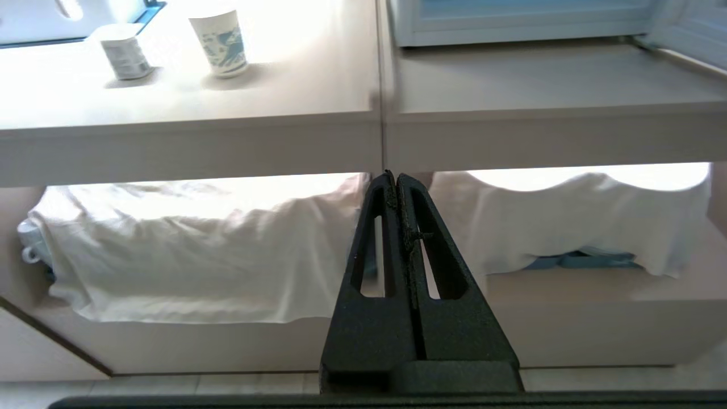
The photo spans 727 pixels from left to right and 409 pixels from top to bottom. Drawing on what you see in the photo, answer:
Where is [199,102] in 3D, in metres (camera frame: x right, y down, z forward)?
(-0.217, -0.135, 0.485)

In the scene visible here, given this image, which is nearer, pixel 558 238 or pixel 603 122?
pixel 603 122

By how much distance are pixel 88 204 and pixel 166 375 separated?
60.4cm

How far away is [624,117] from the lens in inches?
17.59

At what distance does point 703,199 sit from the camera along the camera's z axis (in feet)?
2.38

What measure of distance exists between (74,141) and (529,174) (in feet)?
2.41

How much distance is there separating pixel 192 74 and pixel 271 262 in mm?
404

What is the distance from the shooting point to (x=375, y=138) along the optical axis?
1.570 ft

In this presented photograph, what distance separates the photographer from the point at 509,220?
74.2 centimetres

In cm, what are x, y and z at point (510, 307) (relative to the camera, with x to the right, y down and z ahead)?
(32.1, 22.4, 81.1)

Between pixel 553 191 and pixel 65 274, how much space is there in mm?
1067

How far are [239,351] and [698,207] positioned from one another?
1.09 metres

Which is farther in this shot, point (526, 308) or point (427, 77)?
point (526, 308)

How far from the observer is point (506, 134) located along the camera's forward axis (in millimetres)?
465

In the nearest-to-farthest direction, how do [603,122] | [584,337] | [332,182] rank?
[603,122]
[332,182]
[584,337]

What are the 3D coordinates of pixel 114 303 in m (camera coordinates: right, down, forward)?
(-0.572, 0.225, 0.841)

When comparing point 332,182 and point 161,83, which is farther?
point 332,182

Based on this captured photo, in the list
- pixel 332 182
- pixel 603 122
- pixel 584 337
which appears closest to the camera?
pixel 603 122

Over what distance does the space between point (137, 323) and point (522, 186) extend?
89.7 cm

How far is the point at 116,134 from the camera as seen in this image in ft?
1.53

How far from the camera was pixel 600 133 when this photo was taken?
46.3 cm

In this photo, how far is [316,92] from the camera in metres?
0.48

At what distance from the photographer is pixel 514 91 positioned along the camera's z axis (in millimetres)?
465
